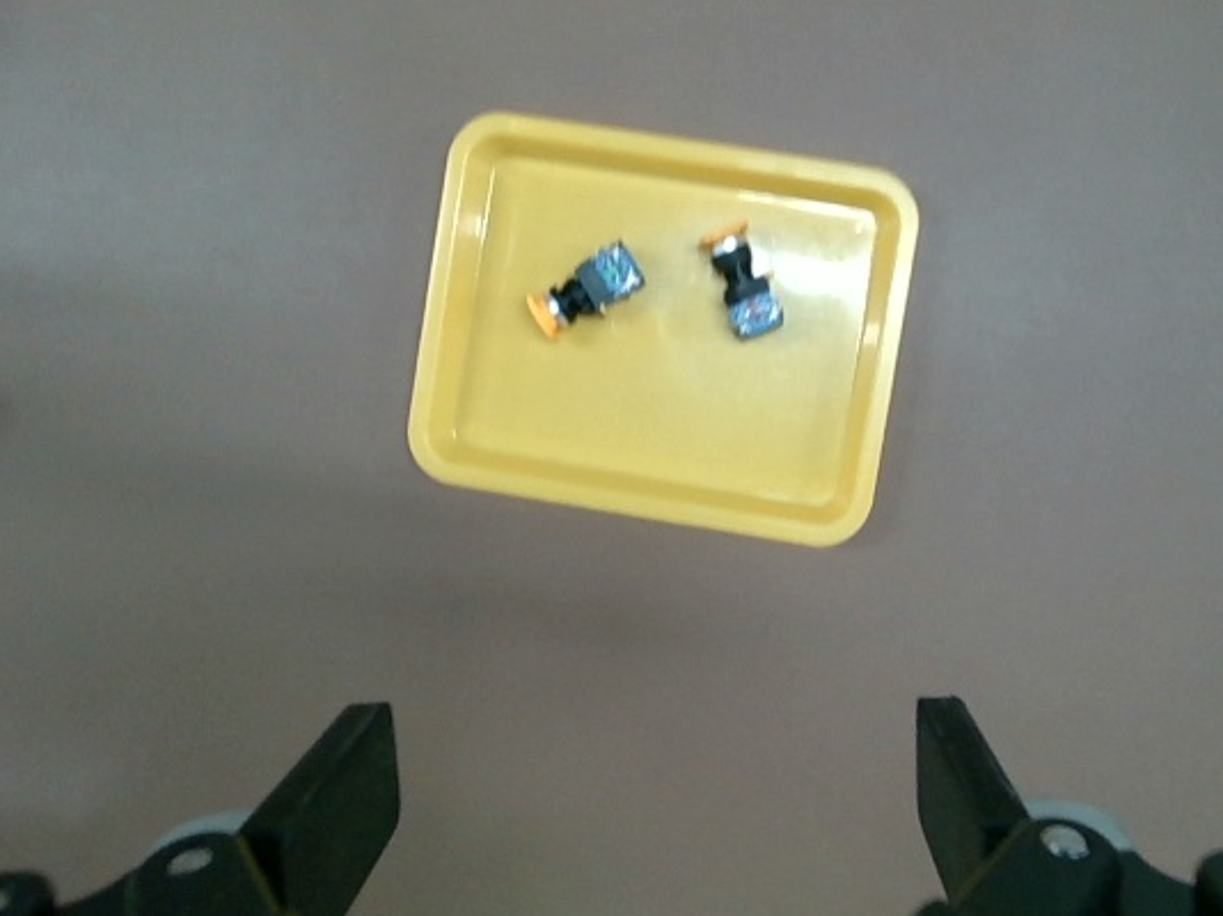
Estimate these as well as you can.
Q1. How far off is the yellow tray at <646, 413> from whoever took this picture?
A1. approx. 649 mm

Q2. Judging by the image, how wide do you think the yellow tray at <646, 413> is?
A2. approx. 331 mm

